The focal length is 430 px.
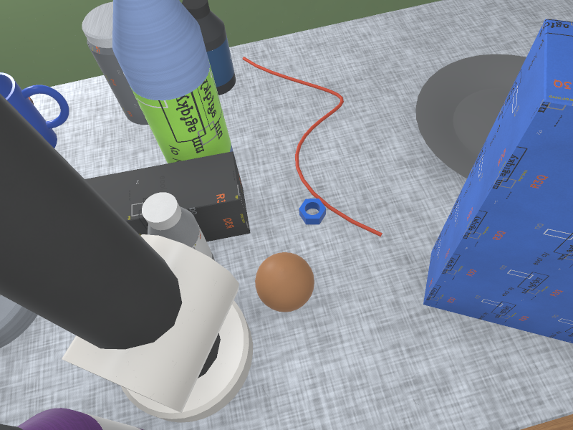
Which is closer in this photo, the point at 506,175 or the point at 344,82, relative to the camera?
the point at 506,175

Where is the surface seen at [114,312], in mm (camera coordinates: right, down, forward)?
(-97, 55, 246)

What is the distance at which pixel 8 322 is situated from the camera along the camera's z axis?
412 millimetres

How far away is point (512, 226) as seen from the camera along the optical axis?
0.911 ft

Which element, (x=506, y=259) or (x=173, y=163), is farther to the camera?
(x=173, y=163)

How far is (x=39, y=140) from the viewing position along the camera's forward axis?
195mm

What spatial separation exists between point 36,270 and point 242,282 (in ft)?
0.86

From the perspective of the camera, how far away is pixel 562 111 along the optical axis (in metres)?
0.20

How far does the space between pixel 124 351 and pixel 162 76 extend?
0.718 ft

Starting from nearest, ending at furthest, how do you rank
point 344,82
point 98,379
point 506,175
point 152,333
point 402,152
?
point 506,175
point 152,333
point 98,379
point 402,152
point 344,82

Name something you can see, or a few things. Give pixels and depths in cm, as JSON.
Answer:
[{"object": "ball", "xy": [284, 282], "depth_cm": 38.9}, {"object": "nut", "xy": [312, 205], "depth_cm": 48.5}]

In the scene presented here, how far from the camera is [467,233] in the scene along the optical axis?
300 millimetres

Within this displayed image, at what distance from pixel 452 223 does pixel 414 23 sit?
1.343 feet

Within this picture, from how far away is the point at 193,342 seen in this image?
0.30 m

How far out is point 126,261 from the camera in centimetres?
24.3

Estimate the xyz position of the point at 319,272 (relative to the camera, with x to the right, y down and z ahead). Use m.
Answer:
(0.034, 0.060, 0.450)

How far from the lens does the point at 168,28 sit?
34.1 cm

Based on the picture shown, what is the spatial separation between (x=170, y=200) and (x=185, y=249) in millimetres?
71
